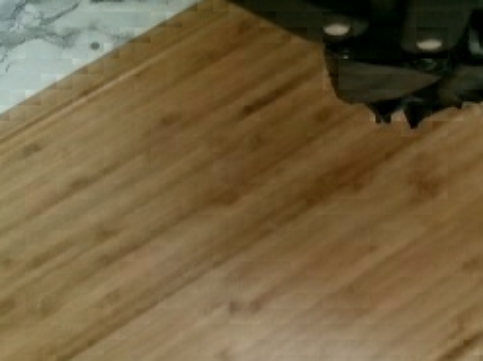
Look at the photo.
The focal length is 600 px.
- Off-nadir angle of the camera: 19°
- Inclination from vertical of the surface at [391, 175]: 88°
